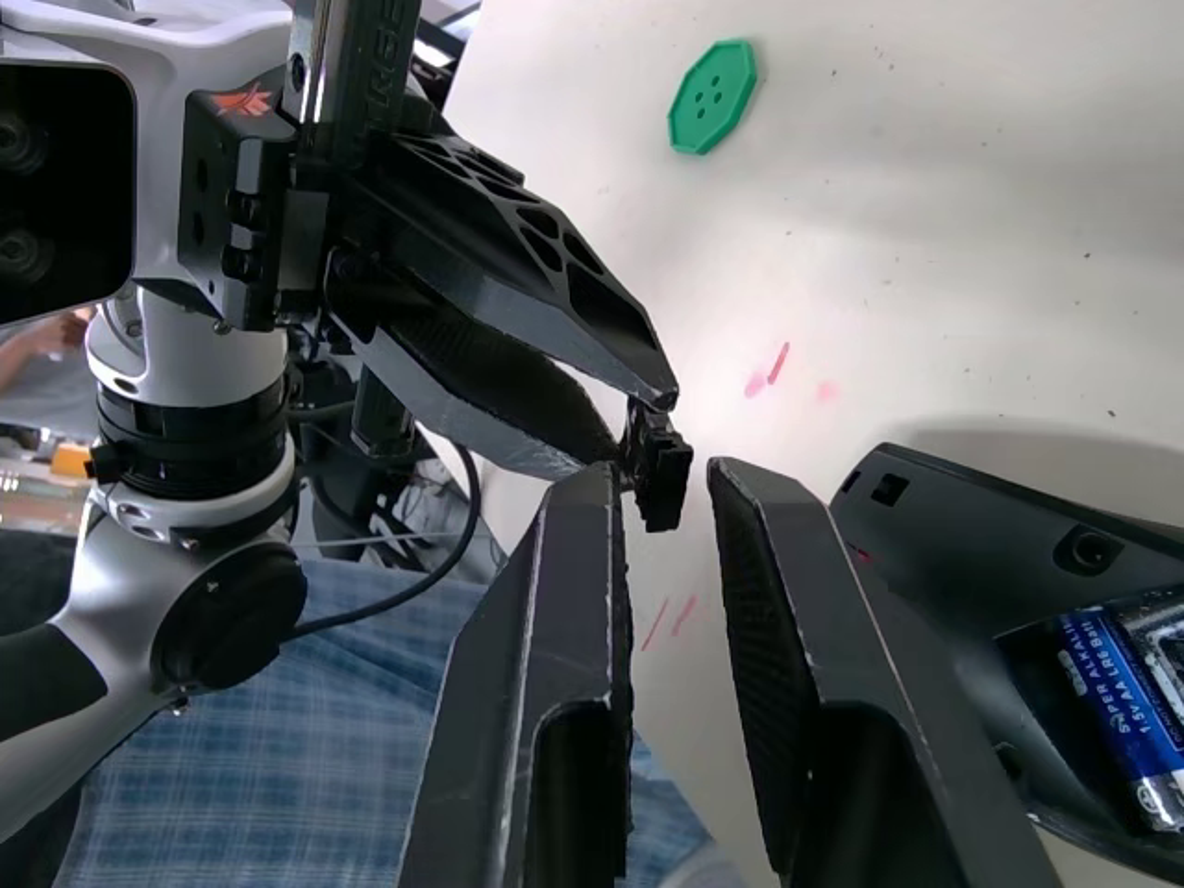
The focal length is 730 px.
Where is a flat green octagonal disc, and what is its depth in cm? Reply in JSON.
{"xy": [713, 93], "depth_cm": 28.2}
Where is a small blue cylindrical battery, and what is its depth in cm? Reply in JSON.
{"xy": [1116, 694], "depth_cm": 12.2}
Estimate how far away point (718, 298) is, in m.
0.261
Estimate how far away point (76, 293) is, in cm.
12.5
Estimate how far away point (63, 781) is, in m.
0.265
